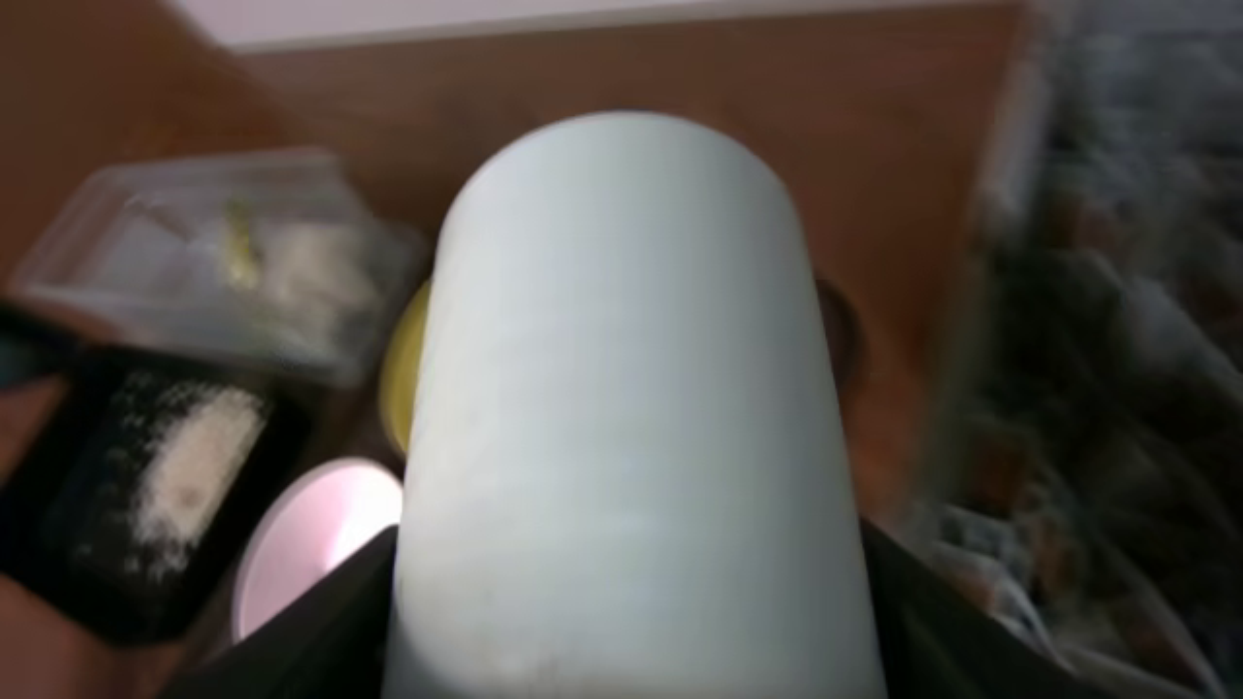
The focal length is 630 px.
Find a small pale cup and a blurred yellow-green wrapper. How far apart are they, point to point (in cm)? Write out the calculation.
Small pale cup: pixel (632, 369), depth ~ 7.6 cm
Blurred yellow-green wrapper: pixel (241, 245), depth ~ 52.3 cm
Offset in the image plane ~ 32.6 cm
Depth offset = 52.3 - 7.6 = 44.7 cm
Distance = sqrt(offset in the image plane**2 + depth offset**2) = sqrt(32.6**2 + 44.7**2) = 55.3 cm
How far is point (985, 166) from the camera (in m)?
0.350
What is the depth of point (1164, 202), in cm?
28.5
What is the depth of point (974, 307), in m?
0.220
